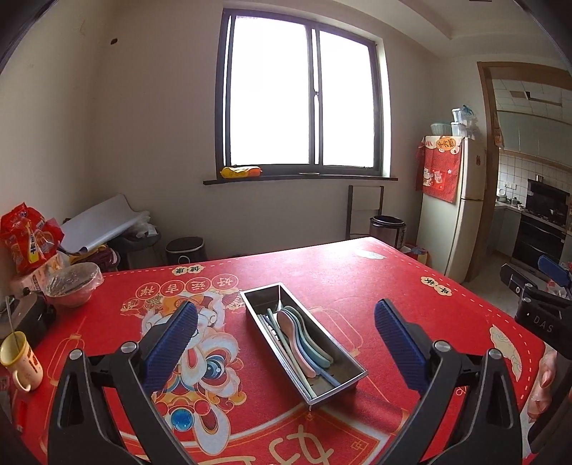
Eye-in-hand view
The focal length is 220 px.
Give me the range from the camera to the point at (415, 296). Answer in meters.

~0.465 m

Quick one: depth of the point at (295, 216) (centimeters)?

~151.2 cm

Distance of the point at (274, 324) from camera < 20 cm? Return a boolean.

false

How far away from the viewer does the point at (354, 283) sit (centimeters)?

~54.7 cm

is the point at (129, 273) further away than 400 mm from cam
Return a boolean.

true

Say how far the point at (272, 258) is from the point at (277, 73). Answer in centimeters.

~138.2 cm

